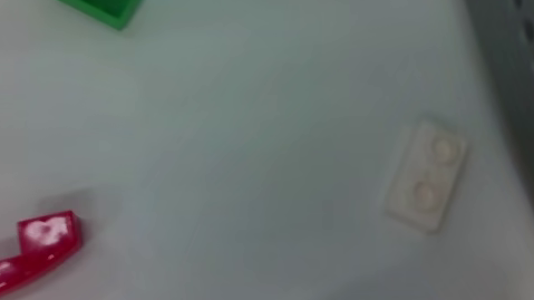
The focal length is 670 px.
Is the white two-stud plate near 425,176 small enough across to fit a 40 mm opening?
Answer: yes
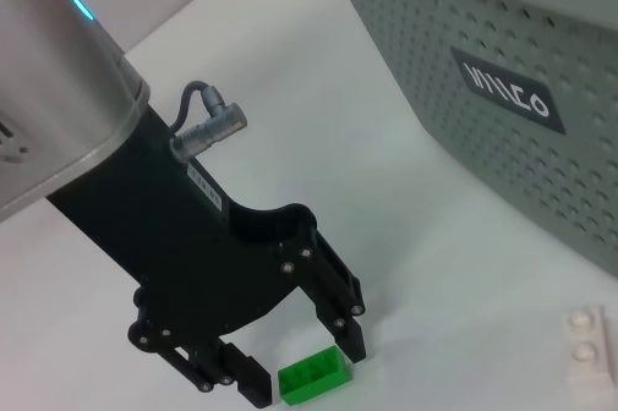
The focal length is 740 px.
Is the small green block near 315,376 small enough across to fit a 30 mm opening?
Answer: yes
